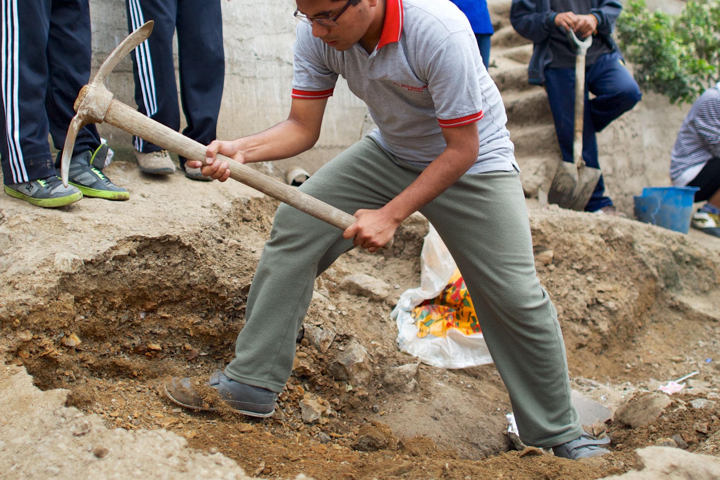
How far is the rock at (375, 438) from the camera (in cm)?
224.4
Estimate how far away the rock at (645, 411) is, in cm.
246.1
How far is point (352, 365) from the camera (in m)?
2.58
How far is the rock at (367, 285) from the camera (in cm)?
315.2
